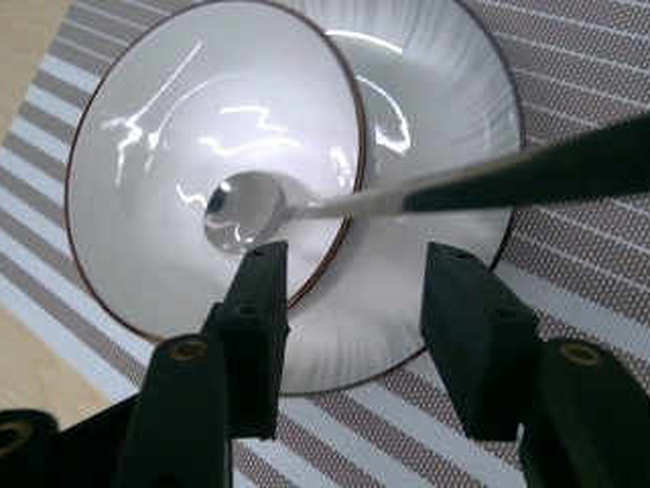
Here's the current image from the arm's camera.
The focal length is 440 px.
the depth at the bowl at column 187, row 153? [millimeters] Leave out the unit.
182
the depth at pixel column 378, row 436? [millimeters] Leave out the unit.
183
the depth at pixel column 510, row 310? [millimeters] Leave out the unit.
71
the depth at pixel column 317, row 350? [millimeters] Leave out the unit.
180
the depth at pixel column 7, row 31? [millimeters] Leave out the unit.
301
